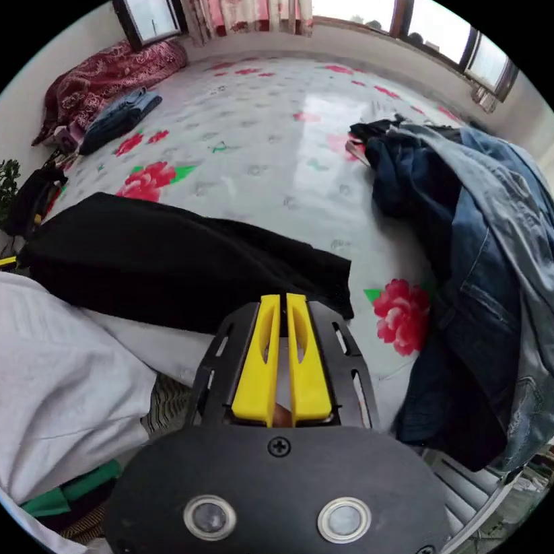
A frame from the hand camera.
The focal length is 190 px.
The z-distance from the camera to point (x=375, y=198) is 39.6 cm.
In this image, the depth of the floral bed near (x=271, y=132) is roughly 48.8 cm.
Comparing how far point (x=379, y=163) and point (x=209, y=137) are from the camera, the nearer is point (x=379, y=163).
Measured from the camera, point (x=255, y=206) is 38.8 cm away.
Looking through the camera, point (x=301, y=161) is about 43.8 cm away.
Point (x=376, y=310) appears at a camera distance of 32.1 cm.
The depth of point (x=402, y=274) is 34.3 cm.
